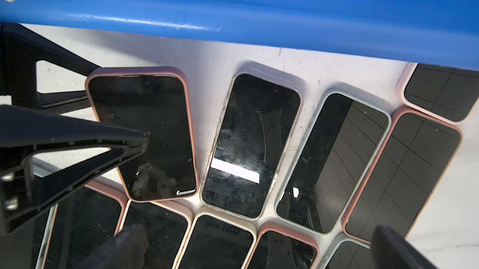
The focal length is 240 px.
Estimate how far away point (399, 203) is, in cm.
26.4
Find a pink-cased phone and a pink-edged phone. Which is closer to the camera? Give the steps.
Pink-cased phone: pixel (124, 72), depth ≈ 17.0 cm
Pink-edged phone: pixel (443, 91), depth ≈ 23.5 cm
Compare the depths: 17.0 < 23.5
Answer: pink-cased phone
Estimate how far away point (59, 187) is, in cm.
12.8
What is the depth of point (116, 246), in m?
0.076
